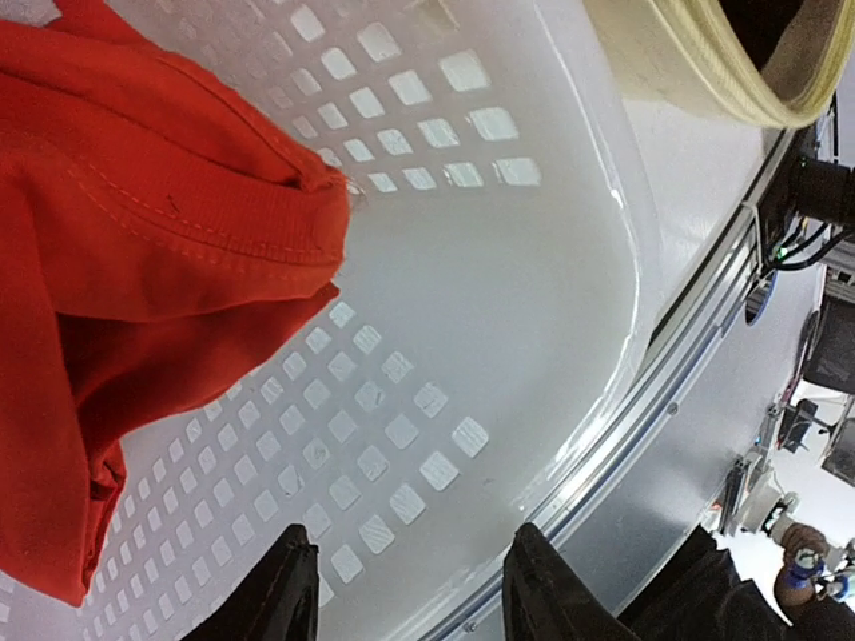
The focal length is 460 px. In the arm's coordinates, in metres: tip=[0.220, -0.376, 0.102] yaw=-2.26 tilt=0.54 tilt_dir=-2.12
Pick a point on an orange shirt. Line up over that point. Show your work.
Orange shirt: pixel (135, 241)
Spot straight below the gripper: (412, 548)
Offset right in the picture ≈ -0.041 m
Offset up in the picture ≈ 0.069 m
Picture right, in the arm's axes = (cos(yaw), sin(yaw)) = (cos(-2.26), sin(-2.26)) = (-0.636, -0.772)
Picture up, in the arm's axes = (-sin(yaw), cos(yaw)) = (0.772, -0.636)
Move = offset right · picture right + offset up · picture up = -0.041 · (-0.636, -0.772) + 0.069 · (0.772, -0.636) = (0.079, -0.012) m
New position = tip + move = (0.220, -0.376) + (0.079, -0.012) = (0.299, -0.388) m
Distance to move = √(0.079² + (-0.012)²) = 0.080 m
Already lined up (within 0.02 m)? 0.080 ≥ 0.02, so no
